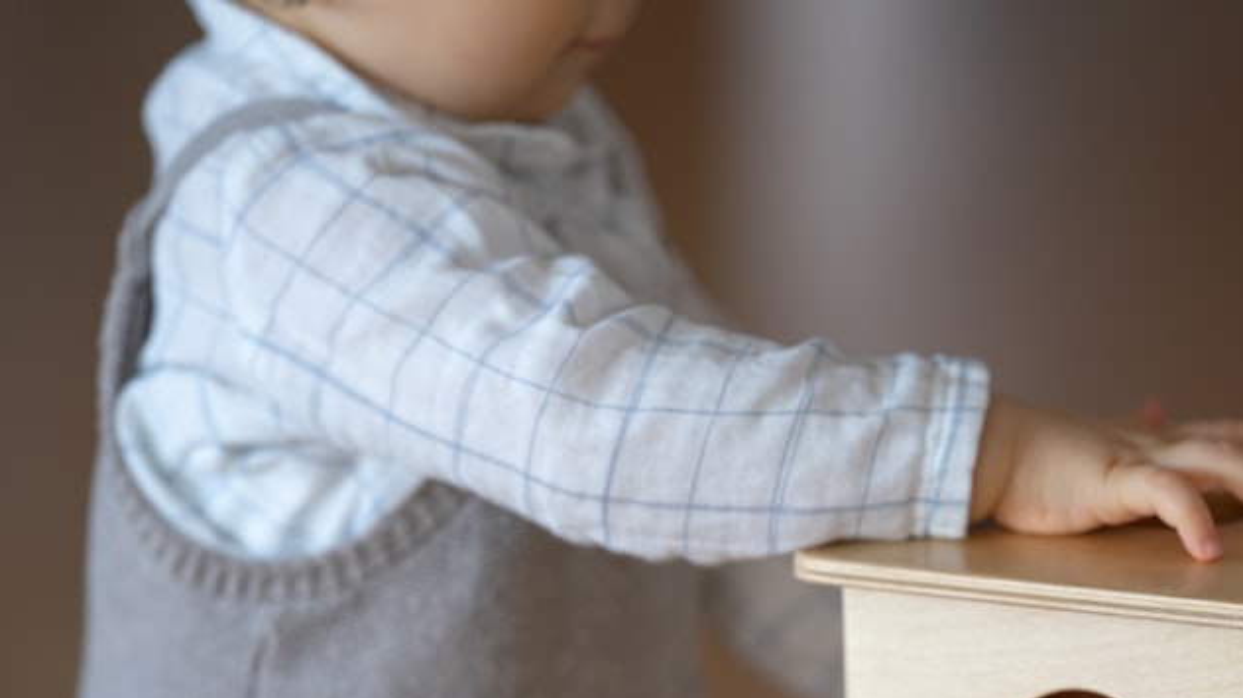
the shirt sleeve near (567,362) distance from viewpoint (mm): 1073
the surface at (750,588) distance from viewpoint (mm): 1343
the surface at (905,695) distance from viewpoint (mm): 1091
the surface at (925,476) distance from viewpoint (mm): 1074
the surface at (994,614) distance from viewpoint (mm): 1071
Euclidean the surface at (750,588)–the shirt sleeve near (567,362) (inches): 11
